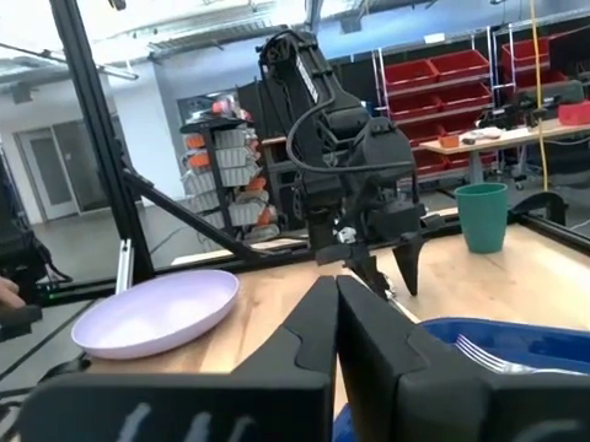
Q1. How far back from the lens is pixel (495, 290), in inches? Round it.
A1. 19 in.

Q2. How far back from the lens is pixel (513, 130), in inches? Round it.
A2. 91 in.

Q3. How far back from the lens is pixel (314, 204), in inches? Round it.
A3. 28 in.

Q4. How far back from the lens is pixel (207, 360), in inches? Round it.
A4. 18 in.

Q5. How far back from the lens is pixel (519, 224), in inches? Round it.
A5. 27 in.

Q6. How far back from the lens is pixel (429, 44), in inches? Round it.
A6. 146 in.

